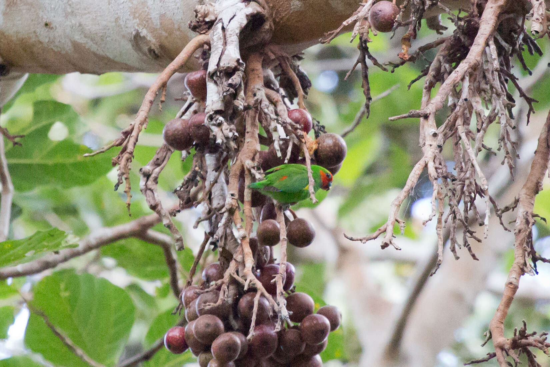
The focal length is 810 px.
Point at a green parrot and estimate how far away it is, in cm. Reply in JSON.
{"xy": [292, 182], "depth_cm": 91.3}
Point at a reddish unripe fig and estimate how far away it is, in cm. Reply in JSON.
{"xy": [263, 341], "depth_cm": 88.3}
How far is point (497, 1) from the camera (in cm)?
86.5
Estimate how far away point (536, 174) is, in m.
0.861
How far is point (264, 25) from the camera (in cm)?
99.2
